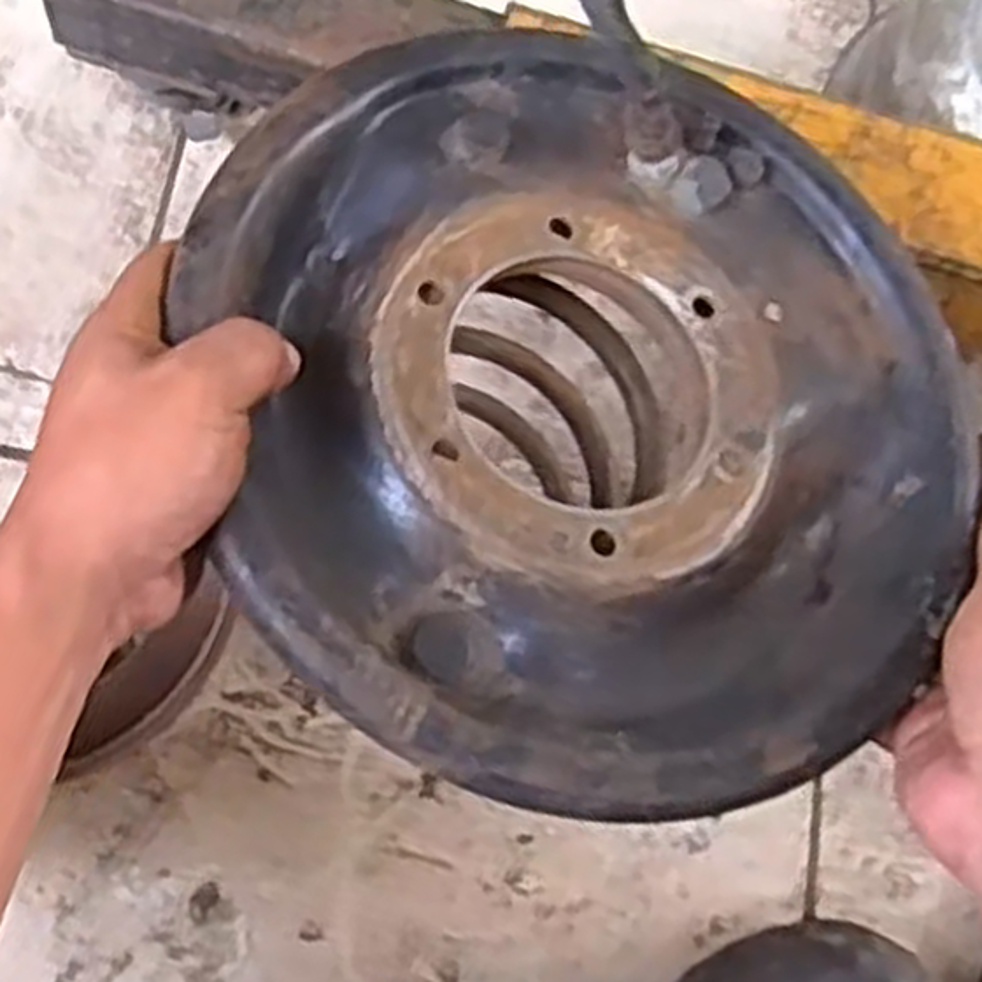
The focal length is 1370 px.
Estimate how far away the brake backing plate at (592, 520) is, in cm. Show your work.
Opposite edges: (168, 332), (951, 332)
Actual size ≈ 25.6 cm
Size in pixels = 951 - 168 = 783 px
Depth = focal length * actual size / size in pixels = 1370 * 25.6 / 783 = 44.8 cm
